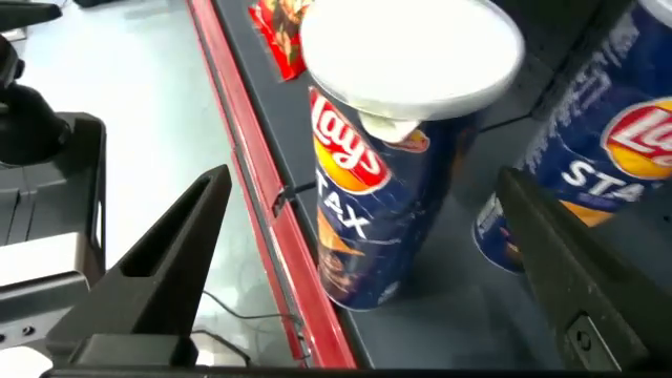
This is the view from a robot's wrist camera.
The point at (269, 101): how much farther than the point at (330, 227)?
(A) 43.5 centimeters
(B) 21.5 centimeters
(B) 21.5 centimeters
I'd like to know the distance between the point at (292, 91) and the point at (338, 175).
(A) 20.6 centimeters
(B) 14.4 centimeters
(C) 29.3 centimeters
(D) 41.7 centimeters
(C) 29.3 centimeters
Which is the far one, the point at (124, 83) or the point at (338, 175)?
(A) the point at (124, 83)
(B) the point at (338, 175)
(A) the point at (124, 83)
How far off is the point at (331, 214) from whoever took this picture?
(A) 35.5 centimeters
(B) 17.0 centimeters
(B) 17.0 centimeters
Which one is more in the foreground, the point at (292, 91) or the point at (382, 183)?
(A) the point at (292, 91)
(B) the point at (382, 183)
(B) the point at (382, 183)
